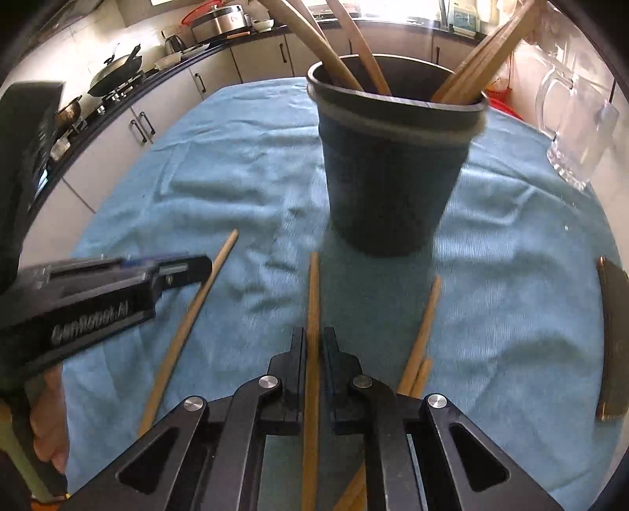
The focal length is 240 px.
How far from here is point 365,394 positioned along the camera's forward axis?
7.0 cm

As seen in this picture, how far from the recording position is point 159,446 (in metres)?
0.045

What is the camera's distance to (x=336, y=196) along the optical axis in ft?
0.416

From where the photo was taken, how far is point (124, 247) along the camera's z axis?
0.188 meters

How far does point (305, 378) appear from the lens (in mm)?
82

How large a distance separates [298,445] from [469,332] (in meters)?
0.113

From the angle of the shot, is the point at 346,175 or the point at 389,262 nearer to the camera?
the point at 346,175

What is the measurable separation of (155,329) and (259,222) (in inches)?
4.33

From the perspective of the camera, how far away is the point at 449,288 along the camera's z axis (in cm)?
12.9

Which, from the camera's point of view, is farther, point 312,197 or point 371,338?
point 312,197

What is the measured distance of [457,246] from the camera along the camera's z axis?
5.53 inches

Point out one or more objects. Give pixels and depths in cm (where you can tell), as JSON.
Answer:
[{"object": "dark holder cup", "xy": [393, 165], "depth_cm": 8.2}, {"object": "dark flat bar", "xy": [611, 337]}, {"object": "wooden chopstick", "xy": [313, 291], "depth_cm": 13.9}, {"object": "blue towel", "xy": [510, 295], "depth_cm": 11.8}, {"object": "glass mug", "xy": [577, 117]}]

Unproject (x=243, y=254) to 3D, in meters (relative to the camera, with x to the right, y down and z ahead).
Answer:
(-0.046, -0.011, 0.160)

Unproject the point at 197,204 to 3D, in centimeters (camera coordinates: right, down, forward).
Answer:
(-10.1, -6.0, 19.4)

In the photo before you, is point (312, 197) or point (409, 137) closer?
point (409, 137)

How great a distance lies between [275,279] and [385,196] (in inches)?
3.24

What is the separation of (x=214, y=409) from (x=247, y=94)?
43.3 cm

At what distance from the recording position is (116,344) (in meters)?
0.141
